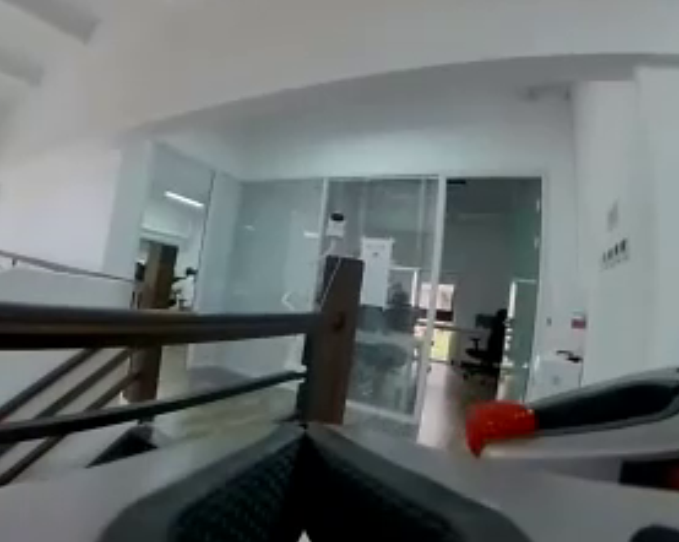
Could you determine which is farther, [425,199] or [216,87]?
[425,199]

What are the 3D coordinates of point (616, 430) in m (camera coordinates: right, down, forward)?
(0.103, 0.059, 0.117)

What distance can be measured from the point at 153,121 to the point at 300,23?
131.6 cm

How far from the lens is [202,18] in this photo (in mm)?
2316

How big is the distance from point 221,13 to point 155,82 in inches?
29.69

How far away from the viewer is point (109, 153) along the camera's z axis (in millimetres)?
3006

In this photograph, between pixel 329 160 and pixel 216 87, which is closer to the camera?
pixel 216 87

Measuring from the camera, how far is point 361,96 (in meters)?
1.89

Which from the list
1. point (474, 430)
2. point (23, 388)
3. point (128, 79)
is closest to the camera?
point (474, 430)

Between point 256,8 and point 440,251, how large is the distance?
2.55m

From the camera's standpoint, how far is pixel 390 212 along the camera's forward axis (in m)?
3.69

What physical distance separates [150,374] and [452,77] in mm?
2487

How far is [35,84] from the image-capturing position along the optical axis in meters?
3.74

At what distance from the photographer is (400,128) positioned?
362.7 cm

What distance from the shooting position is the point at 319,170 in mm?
3989

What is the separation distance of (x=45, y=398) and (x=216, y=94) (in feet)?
6.96

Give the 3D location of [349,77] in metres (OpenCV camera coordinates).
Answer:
(0.062, -0.962, 1.703)

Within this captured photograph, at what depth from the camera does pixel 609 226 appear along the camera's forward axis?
1.88 m

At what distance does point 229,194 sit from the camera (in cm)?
433.7

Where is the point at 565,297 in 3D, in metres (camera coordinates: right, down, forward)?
(1.563, 0.199, 2.400)

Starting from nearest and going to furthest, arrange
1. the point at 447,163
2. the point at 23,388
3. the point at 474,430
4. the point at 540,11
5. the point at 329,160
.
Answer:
the point at 474,430
the point at 540,11
the point at 23,388
the point at 447,163
the point at 329,160

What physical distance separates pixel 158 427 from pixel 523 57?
3.06 metres

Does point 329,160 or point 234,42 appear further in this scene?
point 329,160
